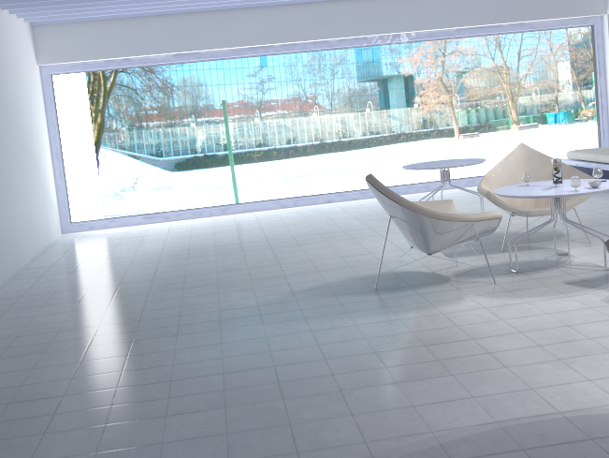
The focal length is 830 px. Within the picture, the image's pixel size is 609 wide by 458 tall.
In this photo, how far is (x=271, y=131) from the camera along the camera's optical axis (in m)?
11.8

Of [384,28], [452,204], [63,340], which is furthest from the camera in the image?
[384,28]

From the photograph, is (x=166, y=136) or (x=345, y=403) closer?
(x=345, y=403)

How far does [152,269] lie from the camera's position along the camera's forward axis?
7.03m

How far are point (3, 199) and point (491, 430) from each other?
5.63 meters

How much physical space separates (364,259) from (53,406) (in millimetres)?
3165

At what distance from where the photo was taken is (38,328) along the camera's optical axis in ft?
17.6

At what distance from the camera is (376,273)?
5926 millimetres

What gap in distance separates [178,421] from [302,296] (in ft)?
6.84

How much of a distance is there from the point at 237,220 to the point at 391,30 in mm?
2987

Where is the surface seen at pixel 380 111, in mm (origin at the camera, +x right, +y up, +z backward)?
(1097, 1692, -11925)

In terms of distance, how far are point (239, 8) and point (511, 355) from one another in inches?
273

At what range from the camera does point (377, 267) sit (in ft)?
20.2

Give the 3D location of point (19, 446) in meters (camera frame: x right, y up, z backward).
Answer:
(-1.14, -0.87, -3.39)

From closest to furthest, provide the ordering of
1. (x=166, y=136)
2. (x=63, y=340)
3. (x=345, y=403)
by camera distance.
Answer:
(x=345, y=403), (x=63, y=340), (x=166, y=136)

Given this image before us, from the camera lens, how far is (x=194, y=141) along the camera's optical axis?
11677 mm

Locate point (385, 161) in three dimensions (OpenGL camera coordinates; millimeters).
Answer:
(1187, 982, -12035)

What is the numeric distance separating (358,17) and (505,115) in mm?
3317

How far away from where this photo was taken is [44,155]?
31.1 ft

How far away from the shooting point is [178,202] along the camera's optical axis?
11.8 metres

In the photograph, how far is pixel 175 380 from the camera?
401cm

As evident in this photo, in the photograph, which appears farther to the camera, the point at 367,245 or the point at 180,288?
the point at 367,245
